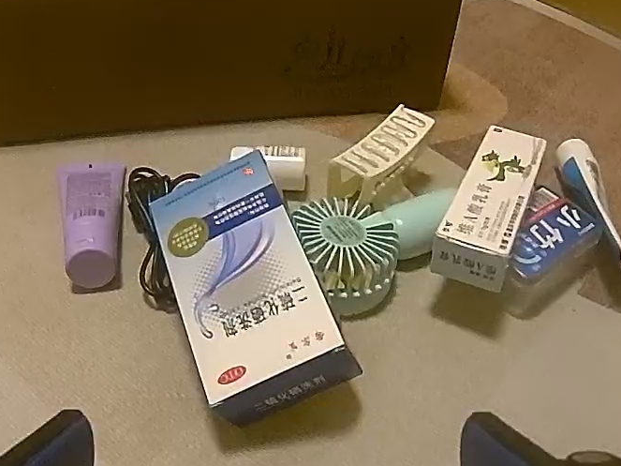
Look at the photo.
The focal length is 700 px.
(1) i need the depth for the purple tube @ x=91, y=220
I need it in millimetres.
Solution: around 383 millimetres
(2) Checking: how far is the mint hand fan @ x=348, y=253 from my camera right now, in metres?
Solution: around 0.37 metres
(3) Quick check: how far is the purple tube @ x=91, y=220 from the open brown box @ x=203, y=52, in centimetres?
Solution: around 15 centimetres
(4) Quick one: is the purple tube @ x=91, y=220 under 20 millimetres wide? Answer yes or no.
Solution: no
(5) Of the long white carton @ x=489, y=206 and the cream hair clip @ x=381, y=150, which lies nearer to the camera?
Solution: the long white carton
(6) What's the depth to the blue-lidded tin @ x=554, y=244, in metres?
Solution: around 0.39 metres
